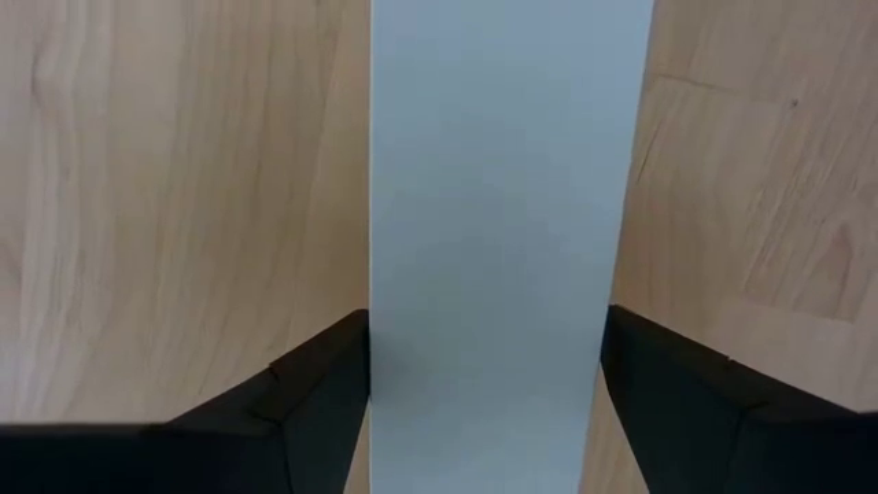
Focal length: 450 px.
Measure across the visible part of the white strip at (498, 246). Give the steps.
True size: about 4.9 cm
Opposite edges: (373, 245), (615, 248)
Size in the image = sqrt((615 - 373)^2 + (248 - 245)^2) = 242 px
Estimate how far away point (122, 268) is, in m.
0.137
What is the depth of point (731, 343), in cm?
13.8
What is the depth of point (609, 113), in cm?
8.3
